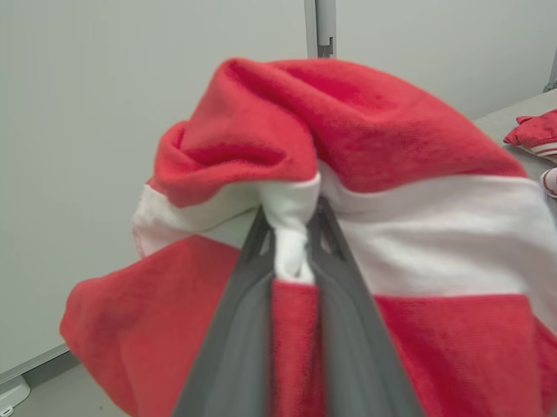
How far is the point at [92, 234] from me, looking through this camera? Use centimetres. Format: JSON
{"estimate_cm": 64.6}
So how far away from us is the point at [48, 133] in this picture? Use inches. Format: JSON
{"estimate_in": 21.7}
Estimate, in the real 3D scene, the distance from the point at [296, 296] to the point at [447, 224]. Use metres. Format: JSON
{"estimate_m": 0.040}
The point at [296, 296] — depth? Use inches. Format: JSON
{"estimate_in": 2.9}
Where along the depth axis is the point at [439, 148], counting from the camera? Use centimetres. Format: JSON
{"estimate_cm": 8.2}
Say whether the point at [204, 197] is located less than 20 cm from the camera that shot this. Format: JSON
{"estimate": true}
